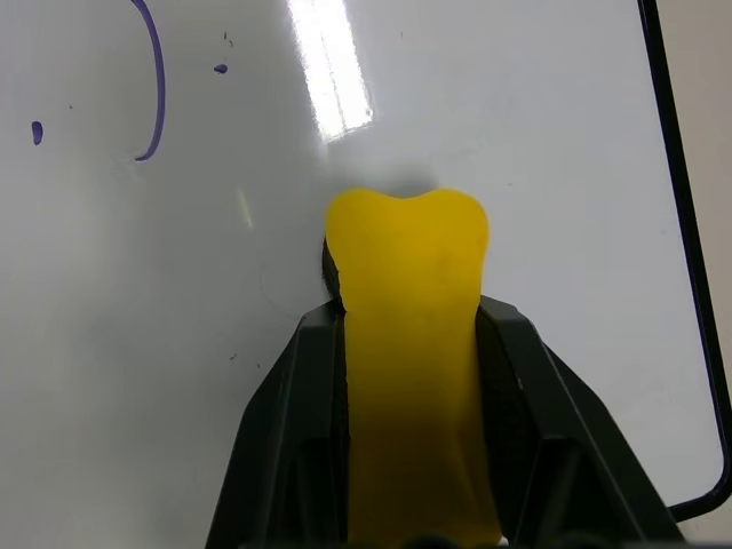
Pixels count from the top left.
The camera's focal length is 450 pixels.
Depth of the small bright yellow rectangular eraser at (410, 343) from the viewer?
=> 3.2 inches.
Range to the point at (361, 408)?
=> 3.1 inches.
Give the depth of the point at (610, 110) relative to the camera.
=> 4.2 inches.
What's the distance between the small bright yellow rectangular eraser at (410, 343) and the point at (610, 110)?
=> 3.0 inches.
